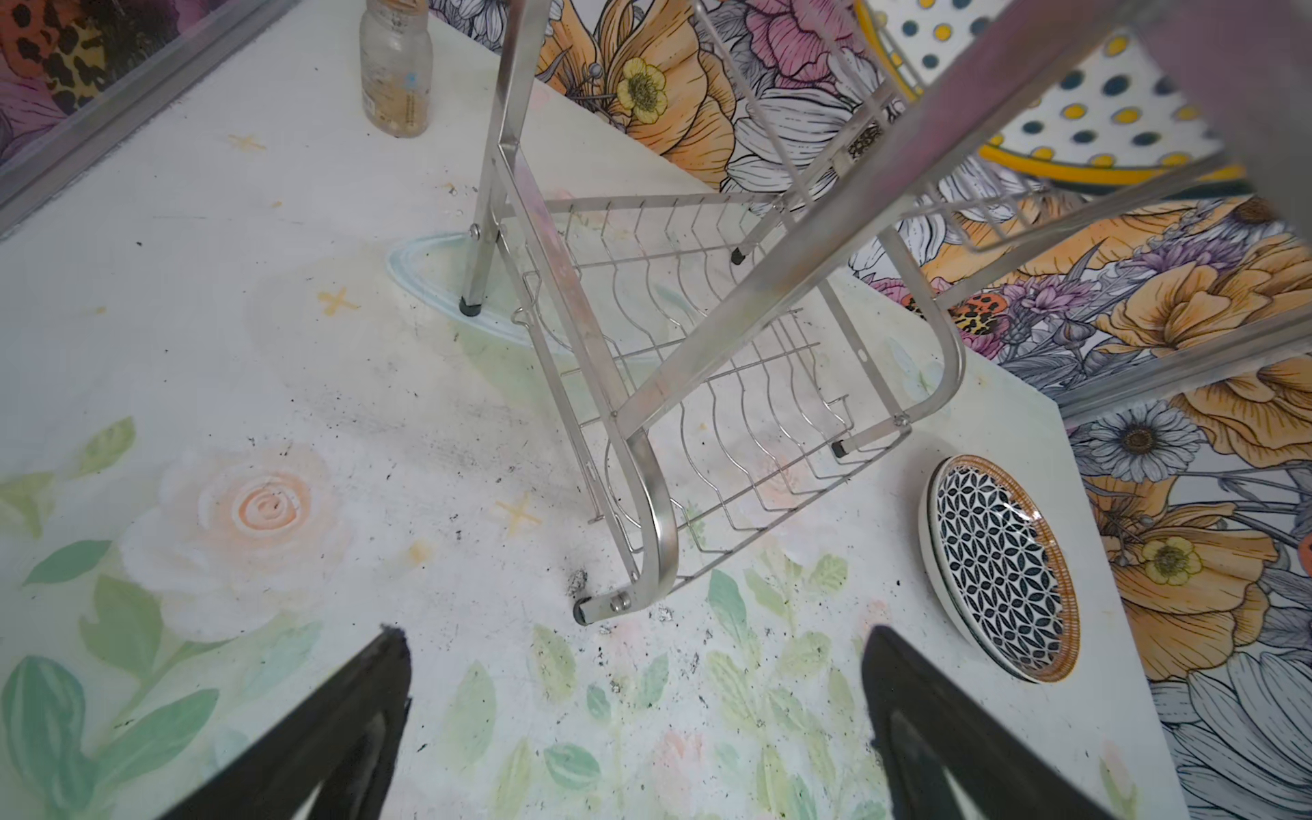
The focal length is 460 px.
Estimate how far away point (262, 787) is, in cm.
6.0
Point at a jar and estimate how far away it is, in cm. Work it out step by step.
Position in the image: (393, 46)
Opposite edges: (361, 68), (432, 68)
Size in the image = 432 - 361 = 71 px
Real size ~ 5.2 cm
Depth = focal length * real size / size in the image = 460 * 5.2 / 71 = 33.7 cm
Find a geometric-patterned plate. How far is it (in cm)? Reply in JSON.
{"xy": [995, 562], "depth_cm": 49.6}
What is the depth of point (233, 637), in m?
0.227
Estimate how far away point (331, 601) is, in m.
0.249
